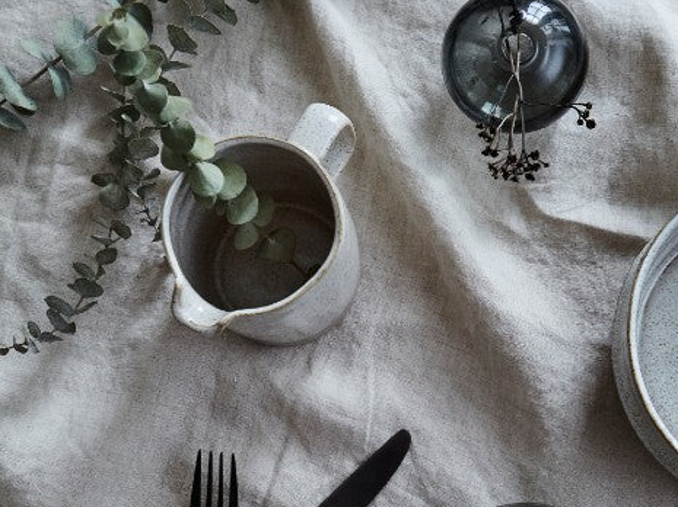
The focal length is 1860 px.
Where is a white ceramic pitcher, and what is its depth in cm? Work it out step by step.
Location: (301, 210)
Opposite edges: (216, 332), (339, 111)
Apparent size = √((339 − 216)² + (332 − 111)²) = 253 px
Physical size ≈ 12.7 cm
Depth = focal length × physical size ÷ apparent size = 1860 × 12.7 ÷ 253 = 93.4 cm
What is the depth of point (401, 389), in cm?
96.7
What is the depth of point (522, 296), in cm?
96.3
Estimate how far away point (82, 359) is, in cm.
97.1
